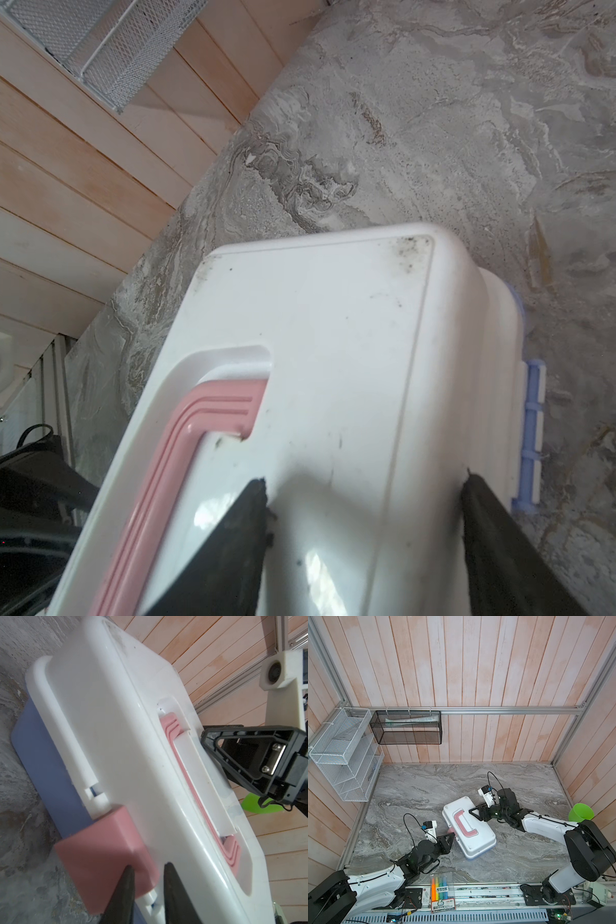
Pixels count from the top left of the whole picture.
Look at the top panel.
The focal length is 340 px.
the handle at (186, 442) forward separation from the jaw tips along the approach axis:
3.3cm.
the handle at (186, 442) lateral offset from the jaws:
Left by 6.3cm.
